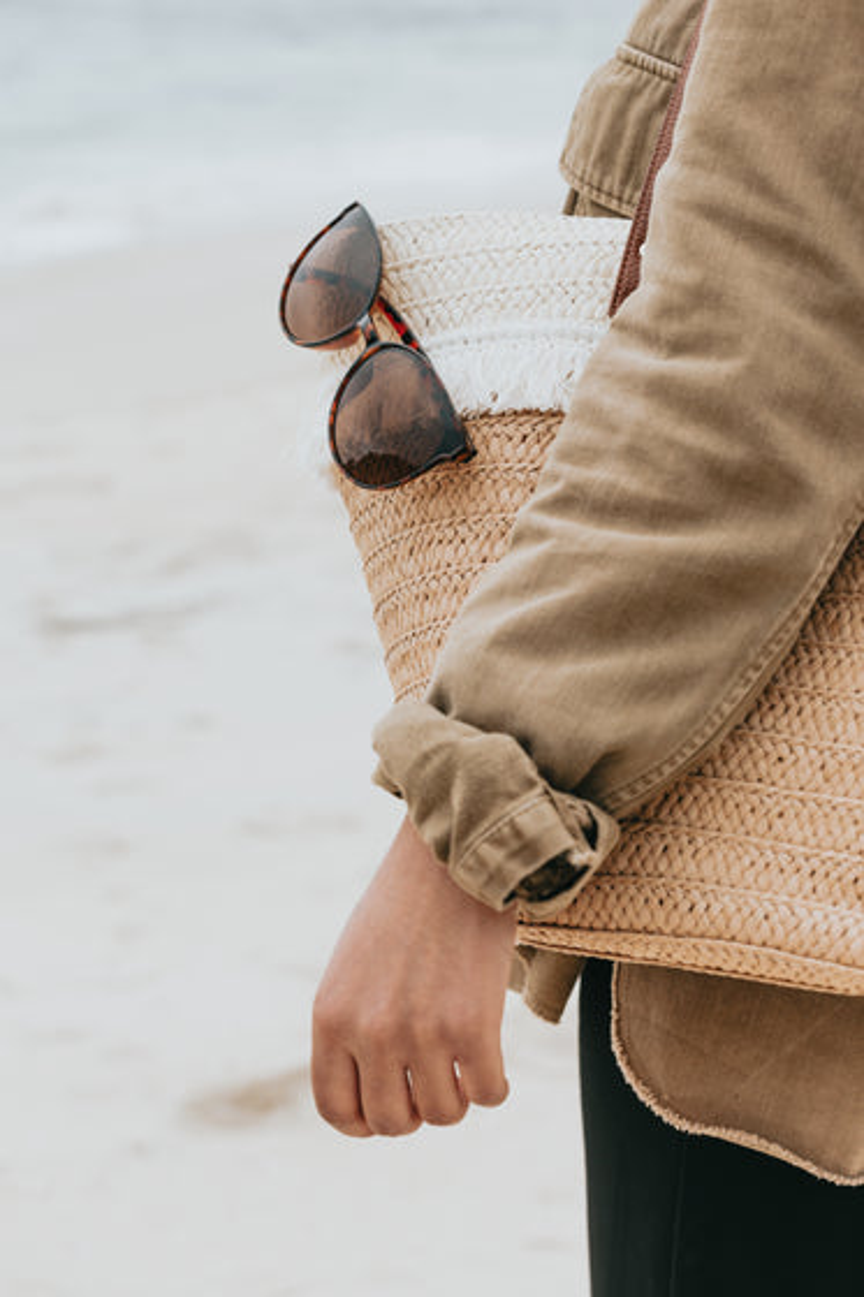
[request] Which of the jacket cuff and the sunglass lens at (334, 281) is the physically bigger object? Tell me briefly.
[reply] Probably the jacket cuff.
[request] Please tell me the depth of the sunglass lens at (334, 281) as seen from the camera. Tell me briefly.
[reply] Estimated at 4.2 feet.
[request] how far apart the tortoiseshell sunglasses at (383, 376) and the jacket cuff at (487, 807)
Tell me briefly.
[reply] Looks like 0.9 feet.
